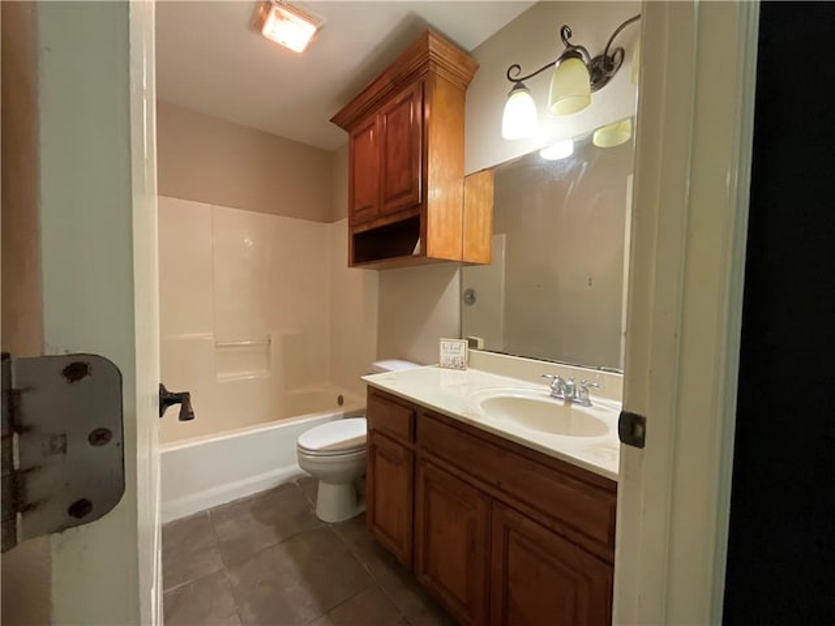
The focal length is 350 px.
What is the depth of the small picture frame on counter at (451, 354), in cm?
173.8
